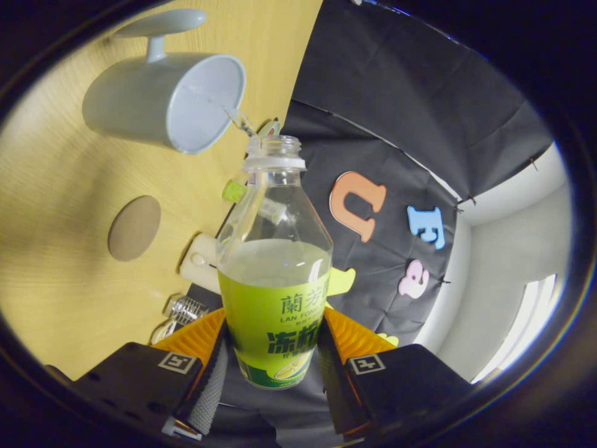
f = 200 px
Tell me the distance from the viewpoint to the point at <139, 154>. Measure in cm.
18.0

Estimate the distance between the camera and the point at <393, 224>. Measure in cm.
94.4

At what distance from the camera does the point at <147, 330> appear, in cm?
39.2

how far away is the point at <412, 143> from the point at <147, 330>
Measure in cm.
150.7

